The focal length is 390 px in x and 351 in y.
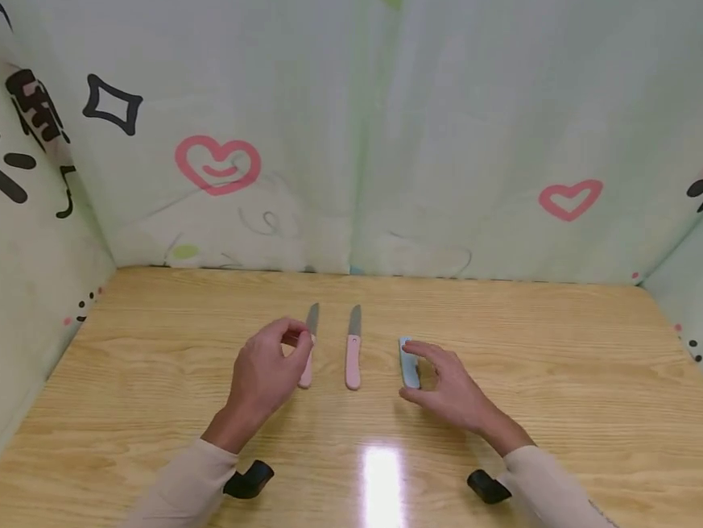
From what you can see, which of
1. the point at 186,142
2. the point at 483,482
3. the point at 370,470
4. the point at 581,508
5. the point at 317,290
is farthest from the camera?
the point at 317,290

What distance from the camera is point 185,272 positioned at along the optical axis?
732 mm

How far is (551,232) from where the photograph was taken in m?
0.662

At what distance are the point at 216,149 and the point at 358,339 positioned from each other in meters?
0.389

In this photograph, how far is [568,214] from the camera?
24.82 inches

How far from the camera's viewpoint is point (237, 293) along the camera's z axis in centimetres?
69.2

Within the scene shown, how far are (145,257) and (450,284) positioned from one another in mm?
570

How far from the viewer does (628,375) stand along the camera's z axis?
612mm

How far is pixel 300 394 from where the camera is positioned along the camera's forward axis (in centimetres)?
56.2

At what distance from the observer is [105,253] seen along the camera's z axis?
2.250 feet

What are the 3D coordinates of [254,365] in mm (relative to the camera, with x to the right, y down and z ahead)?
(-104, 121, 414)

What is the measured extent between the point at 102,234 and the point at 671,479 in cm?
92.2

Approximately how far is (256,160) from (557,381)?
0.584 meters

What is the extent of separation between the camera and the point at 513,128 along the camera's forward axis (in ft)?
1.760

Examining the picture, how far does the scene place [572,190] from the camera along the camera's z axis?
0.598 m

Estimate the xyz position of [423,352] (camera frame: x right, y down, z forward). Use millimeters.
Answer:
(98, 135, 541)

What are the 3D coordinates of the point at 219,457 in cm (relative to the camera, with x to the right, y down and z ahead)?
(-12.6, 20.4, 36.2)

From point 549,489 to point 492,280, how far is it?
1.389ft

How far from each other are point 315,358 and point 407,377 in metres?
0.144

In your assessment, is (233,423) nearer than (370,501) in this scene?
Yes

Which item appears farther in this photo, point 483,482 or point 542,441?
point 542,441

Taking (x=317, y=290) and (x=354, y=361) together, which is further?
(x=317, y=290)

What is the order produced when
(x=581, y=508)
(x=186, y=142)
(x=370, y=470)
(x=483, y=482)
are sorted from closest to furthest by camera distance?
(x=581, y=508), (x=483, y=482), (x=370, y=470), (x=186, y=142)
